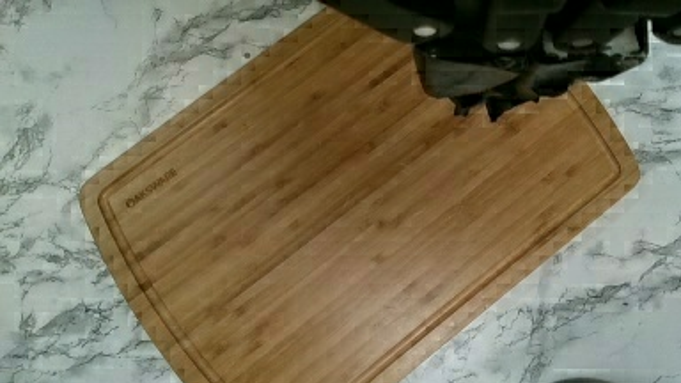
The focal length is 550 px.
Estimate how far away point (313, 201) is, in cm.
46.6
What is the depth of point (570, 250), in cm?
47.5
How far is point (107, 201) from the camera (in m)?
0.473
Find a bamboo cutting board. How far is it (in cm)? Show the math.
Location: (355, 220)
Edge pixels: (253, 58), (458, 330)
Size in pixels = √((458 - 253)² + (330 - 58)²) = 341 px
Real size ≈ 29.7 cm
Distance from the camera = focal length × real size / size in pixels = 550 × 29.7 / 341 = 47.9 cm
